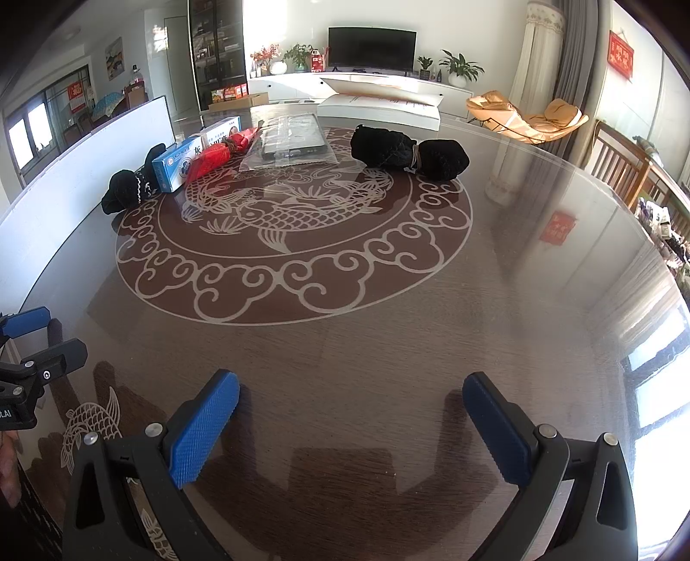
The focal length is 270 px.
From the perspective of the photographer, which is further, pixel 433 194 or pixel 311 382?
pixel 433 194

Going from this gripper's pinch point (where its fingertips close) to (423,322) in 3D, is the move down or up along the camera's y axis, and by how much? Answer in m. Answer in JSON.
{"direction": "up", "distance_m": 0.023}

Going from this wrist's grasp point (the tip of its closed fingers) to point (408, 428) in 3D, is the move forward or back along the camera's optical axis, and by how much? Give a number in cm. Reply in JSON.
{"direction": "back", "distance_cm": 2.4}

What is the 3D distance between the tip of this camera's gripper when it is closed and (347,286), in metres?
0.048

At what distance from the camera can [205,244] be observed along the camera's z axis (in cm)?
17.3

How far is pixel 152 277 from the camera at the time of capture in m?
0.153

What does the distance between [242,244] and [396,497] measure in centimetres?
17.5

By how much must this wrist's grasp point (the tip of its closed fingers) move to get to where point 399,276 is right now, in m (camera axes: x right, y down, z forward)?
(0.029, -0.049, 0.029)

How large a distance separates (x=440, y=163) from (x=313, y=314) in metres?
0.188

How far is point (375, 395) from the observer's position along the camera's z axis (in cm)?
11.4

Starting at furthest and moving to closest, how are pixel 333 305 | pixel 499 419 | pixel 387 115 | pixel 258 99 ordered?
pixel 258 99 → pixel 387 115 → pixel 333 305 → pixel 499 419

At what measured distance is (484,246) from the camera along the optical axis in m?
0.179

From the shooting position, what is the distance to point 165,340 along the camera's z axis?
12.5cm

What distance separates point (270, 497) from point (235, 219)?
0.189 metres

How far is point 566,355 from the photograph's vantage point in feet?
0.408

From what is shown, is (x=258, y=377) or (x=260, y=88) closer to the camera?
(x=258, y=377)

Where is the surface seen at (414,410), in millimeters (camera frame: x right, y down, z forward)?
(29, 51, 110)

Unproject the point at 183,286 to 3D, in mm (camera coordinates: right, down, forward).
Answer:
(-109, -6, 149)

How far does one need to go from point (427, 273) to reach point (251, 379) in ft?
0.385

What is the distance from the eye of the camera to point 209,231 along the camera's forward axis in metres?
0.182

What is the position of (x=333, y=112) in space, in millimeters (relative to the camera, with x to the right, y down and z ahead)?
(-27, -309, 368)

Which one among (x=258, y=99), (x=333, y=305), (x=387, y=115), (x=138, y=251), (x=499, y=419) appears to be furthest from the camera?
(x=258, y=99)

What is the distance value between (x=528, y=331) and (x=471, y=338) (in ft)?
0.141

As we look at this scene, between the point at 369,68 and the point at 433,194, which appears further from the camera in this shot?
the point at 369,68

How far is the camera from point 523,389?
0.113 meters

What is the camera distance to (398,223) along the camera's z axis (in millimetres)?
190

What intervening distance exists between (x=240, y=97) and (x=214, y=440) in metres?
3.300
